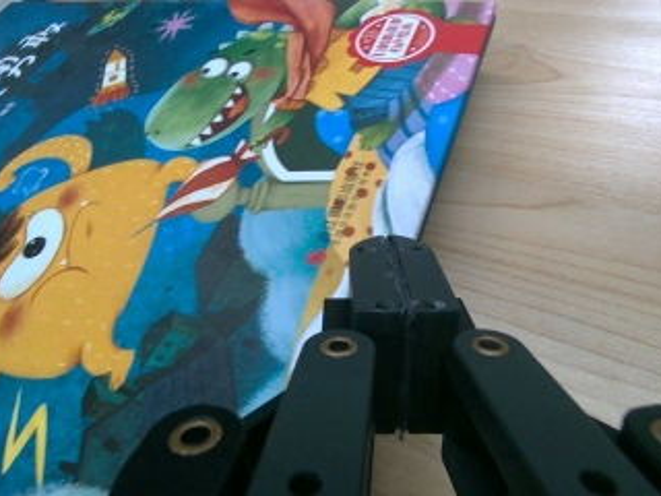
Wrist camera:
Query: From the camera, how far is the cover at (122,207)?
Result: About 14.4cm.
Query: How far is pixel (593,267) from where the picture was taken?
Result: About 13.3cm.
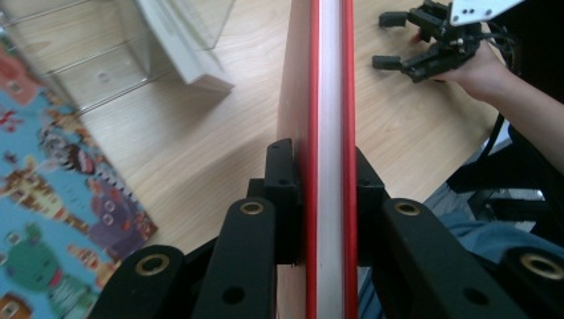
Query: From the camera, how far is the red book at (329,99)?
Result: About 7.9cm.
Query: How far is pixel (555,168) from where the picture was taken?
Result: About 42.5cm.
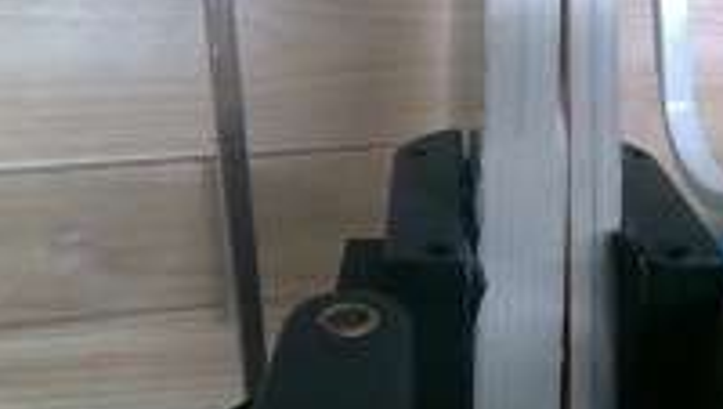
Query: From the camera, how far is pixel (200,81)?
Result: About 21.6cm.
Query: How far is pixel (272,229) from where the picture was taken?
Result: About 22.2cm.
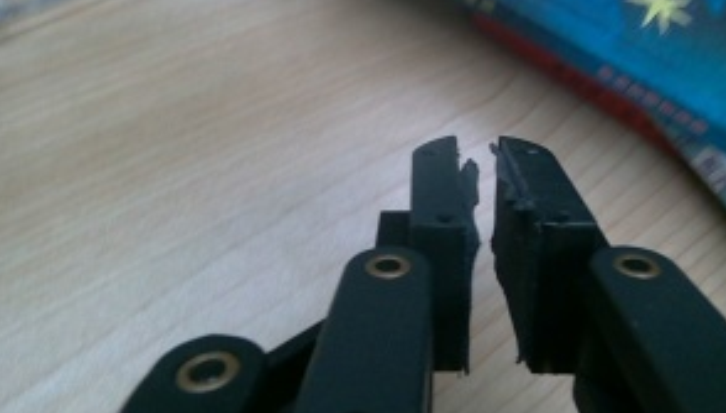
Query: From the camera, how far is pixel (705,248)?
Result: About 13.5cm.
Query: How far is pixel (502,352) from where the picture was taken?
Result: About 12.3cm.
